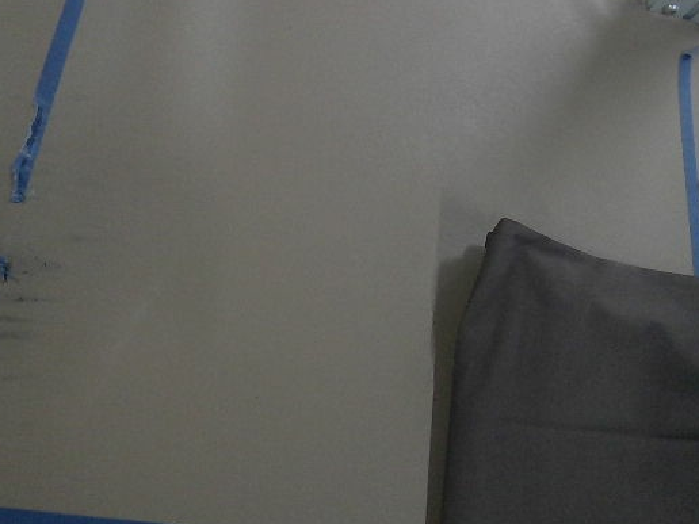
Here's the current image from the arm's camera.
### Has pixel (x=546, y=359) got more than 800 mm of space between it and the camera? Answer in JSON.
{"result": false}

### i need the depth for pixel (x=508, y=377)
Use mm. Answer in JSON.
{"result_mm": 347}

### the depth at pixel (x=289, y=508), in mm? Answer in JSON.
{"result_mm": 301}

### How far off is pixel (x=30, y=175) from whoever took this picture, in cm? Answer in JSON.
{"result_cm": 31.7}

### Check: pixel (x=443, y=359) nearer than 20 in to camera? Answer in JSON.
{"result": true}

